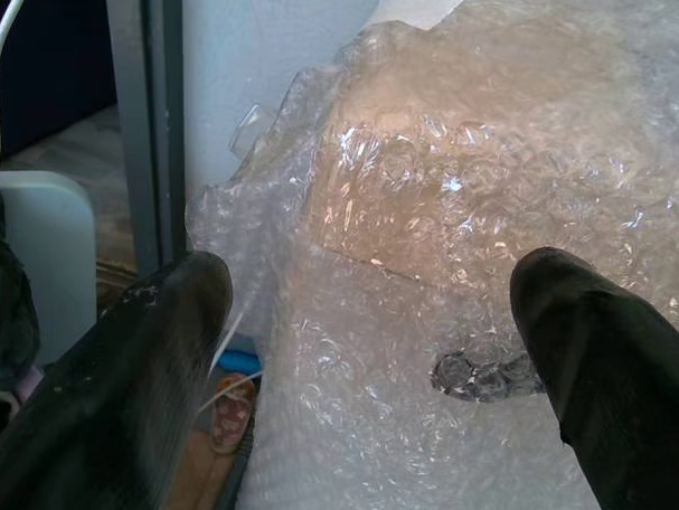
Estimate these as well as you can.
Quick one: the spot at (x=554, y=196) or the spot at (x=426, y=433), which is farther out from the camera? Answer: the spot at (x=426, y=433)
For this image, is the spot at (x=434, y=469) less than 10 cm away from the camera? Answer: no
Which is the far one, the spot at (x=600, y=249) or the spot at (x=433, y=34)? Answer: the spot at (x=433, y=34)
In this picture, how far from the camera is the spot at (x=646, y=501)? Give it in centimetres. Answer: ~6.2 cm
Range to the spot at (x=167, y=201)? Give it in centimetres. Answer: ~78.7 cm
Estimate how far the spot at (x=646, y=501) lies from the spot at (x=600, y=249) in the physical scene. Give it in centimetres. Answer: ~7.5 cm
